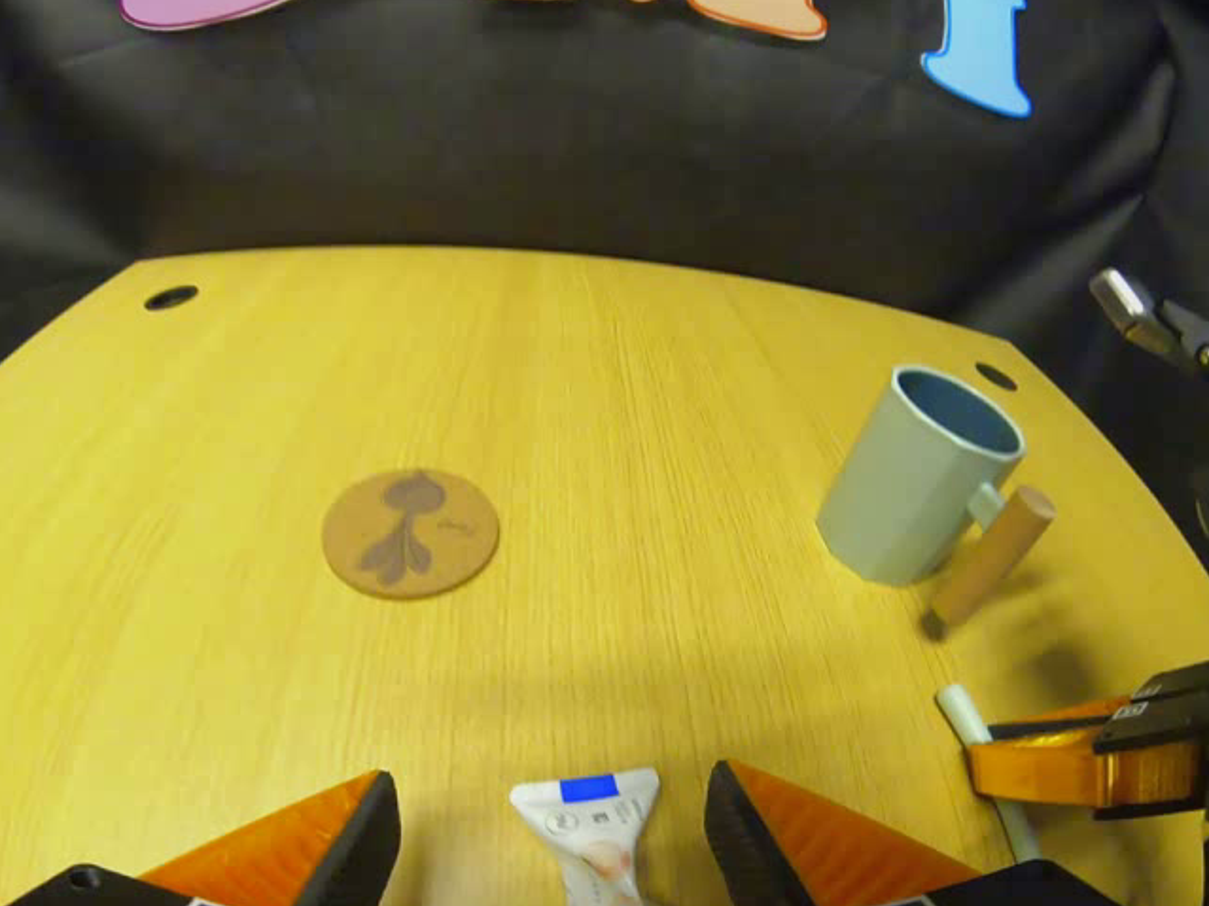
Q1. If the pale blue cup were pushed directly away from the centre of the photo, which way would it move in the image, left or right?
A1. right

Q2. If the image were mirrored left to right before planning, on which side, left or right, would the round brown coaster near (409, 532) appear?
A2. right

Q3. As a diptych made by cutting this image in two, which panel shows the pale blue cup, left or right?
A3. right

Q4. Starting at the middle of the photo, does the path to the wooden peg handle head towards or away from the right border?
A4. towards

